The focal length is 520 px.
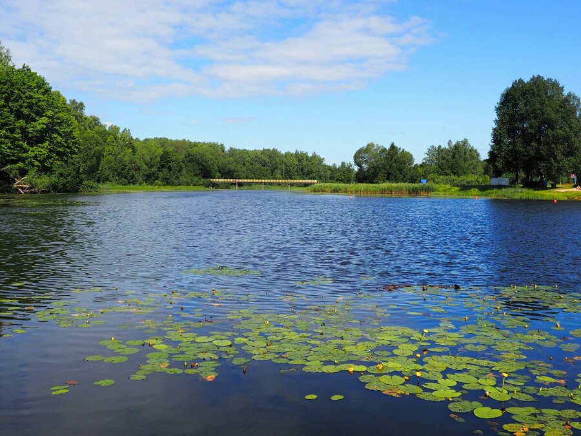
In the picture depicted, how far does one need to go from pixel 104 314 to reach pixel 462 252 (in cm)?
2022

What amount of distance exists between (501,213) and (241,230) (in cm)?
3595

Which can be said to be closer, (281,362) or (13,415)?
(13,415)

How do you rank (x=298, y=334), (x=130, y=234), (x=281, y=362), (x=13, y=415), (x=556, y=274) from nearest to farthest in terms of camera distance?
(x=13, y=415) < (x=281, y=362) < (x=298, y=334) < (x=556, y=274) < (x=130, y=234)

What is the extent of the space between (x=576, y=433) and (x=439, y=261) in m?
17.6

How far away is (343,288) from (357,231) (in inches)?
808

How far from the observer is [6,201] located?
213ft

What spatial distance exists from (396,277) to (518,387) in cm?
1136

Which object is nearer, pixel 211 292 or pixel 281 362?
pixel 281 362

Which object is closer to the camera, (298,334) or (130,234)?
(298,334)

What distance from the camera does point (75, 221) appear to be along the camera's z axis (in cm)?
4071

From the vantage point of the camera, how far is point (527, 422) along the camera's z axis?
7.73m

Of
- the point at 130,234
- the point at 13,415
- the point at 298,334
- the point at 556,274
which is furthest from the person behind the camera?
the point at 130,234

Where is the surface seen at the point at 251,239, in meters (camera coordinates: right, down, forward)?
(-2.41, 1.35, 31.87)

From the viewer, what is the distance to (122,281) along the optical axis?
18273mm

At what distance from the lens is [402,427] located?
7.57m

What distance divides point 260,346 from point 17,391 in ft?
15.4

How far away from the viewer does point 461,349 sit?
11.2 m

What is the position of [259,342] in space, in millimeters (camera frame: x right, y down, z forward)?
(-675, 2707, 11339)

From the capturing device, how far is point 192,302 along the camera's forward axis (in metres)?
15.2

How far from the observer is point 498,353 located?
1099 centimetres

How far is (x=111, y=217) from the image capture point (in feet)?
154

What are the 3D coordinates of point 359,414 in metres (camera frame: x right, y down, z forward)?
(1.04, 2.98, 7.96)
